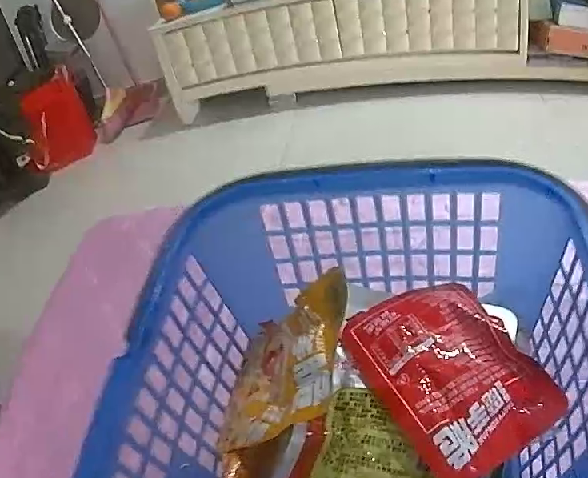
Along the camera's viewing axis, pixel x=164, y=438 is 0.159 m out.
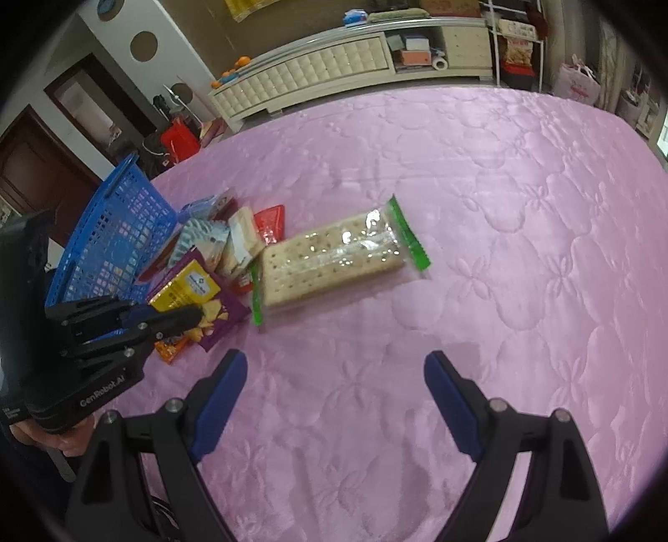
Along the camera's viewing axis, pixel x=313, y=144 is 0.263 m out.
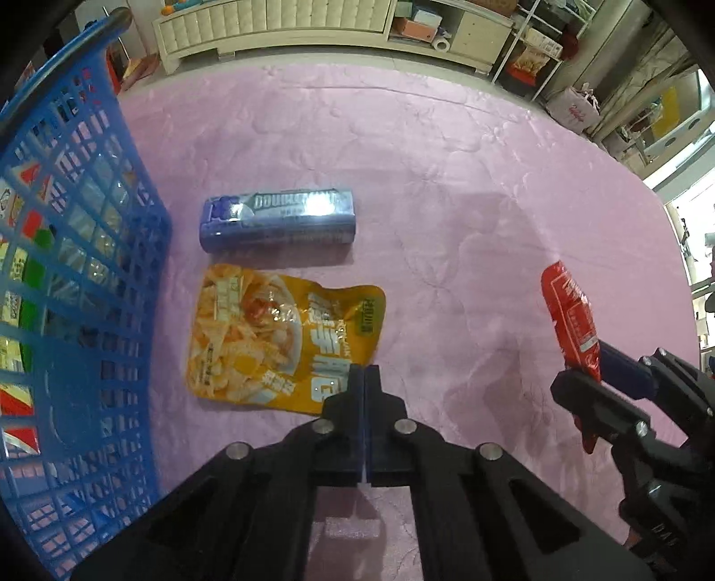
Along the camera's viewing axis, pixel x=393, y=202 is 0.139 m out.
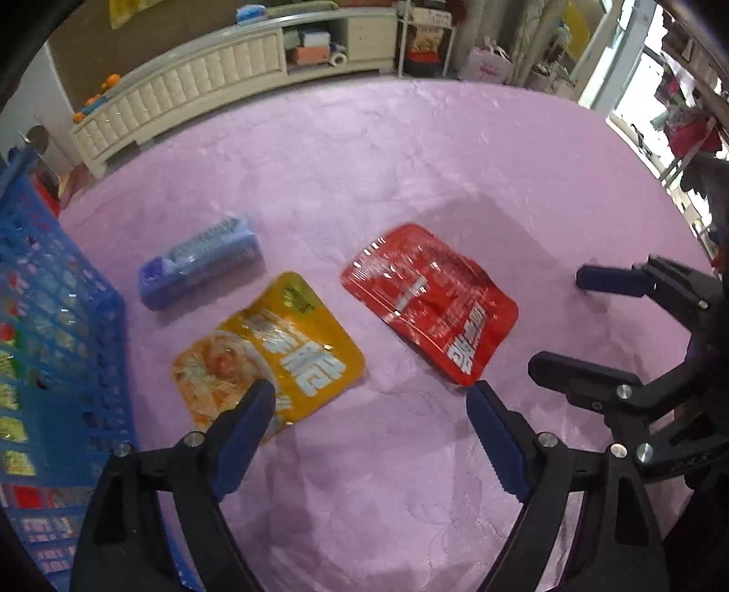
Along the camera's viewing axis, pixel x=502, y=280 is 0.137 m out.
